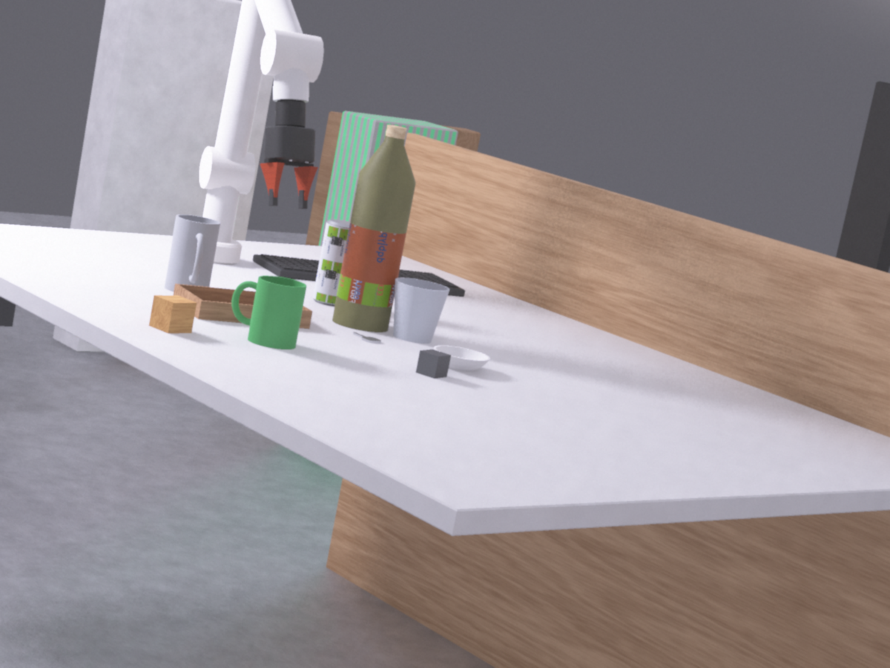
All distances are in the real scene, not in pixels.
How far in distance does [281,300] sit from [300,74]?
1.456 ft

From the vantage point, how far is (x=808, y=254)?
118.88 inches

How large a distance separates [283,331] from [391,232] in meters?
0.311

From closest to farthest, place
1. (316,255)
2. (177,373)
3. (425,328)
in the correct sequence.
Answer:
1. (177,373)
2. (425,328)
3. (316,255)

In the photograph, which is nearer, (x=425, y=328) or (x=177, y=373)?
(x=177, y=373)

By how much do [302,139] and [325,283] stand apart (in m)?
0.257

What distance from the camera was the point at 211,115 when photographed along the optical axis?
547.4cm

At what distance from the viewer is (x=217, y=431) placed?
4.832 metres

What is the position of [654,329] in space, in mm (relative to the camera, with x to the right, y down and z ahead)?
(356, -8, 3261)

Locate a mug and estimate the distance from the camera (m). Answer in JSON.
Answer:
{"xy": [273, 311], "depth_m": 2.662}

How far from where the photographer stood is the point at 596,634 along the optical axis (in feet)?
10.979

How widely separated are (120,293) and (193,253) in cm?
14.0

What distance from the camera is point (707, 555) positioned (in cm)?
316.0

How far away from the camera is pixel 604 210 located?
3.357 metres

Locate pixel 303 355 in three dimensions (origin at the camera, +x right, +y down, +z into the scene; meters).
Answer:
(-0.196, 0.030, 2.662)

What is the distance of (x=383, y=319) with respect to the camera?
9.639 feet

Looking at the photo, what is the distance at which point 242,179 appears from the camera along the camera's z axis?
3255mm

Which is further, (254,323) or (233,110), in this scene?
(233,110)

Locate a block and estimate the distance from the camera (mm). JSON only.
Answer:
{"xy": [172, 314], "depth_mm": 2631}
